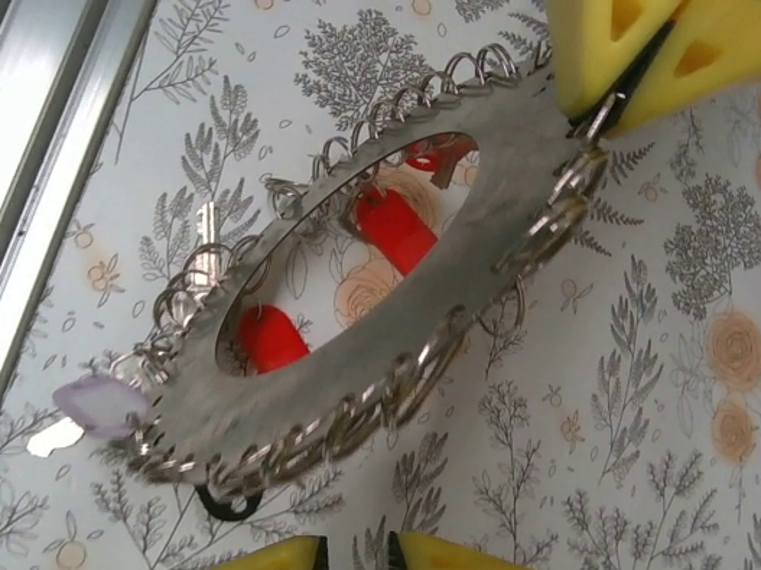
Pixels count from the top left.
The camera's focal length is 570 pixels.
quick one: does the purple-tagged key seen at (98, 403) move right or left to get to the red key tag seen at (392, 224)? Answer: right
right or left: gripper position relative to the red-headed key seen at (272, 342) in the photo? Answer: right
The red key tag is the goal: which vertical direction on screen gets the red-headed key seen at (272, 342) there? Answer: up
